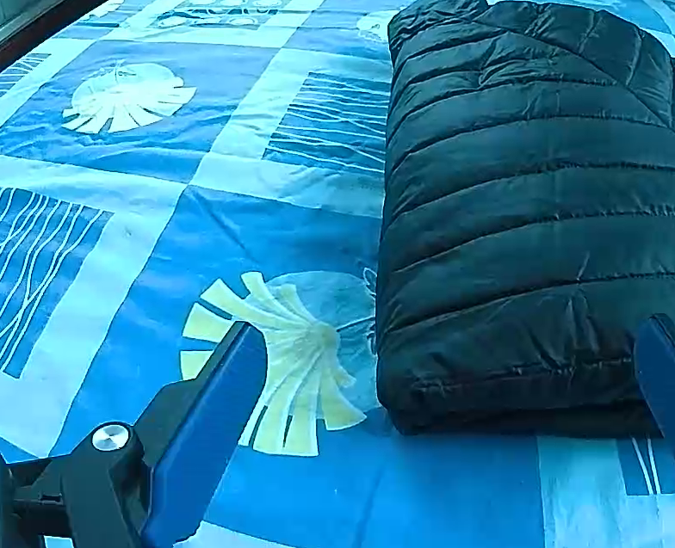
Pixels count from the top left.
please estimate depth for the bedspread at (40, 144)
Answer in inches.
approximately 16.4in
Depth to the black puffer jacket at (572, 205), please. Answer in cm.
approximately 23.6cm
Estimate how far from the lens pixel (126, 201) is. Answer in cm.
approximately 37.1cm
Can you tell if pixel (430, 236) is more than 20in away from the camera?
nope
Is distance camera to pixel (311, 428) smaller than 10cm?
nope
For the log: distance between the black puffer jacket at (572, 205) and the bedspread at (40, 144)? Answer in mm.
approximately 435mm
